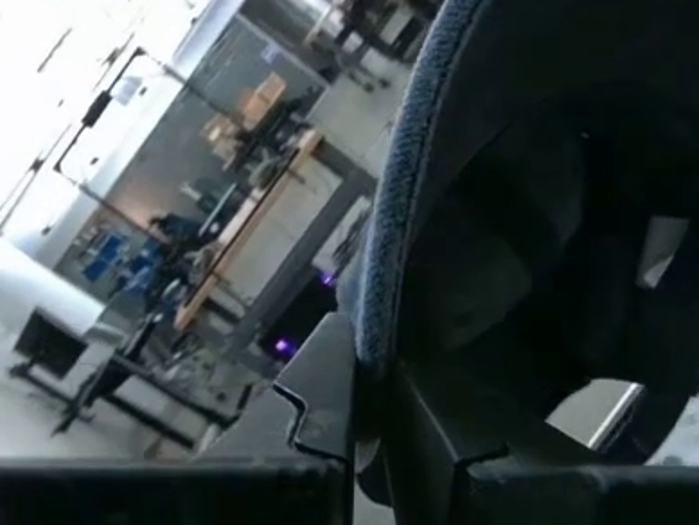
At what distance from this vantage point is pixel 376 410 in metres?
0.090

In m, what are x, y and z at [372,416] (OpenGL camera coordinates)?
(0.003, -0.024, -0.091)

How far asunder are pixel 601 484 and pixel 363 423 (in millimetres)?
58

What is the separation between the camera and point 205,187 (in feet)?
12.176

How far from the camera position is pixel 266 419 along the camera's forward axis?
0.066 meters

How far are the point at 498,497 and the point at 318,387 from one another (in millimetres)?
30

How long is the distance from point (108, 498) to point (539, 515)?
0.099ft

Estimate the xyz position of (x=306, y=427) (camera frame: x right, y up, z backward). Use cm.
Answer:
(-0.5, -1.8, -6.5)

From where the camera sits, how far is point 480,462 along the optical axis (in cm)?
5.9

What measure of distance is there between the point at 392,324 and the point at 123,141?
3923 mm

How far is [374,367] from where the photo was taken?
0.089 meters

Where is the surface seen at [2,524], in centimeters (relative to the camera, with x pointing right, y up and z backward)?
(-2.1, -1.6, -3.4)

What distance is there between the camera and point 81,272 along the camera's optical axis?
12.394ft

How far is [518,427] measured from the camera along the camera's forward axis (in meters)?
0.067

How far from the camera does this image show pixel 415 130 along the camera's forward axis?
0.082 meters

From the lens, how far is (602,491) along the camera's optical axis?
0.119 feet
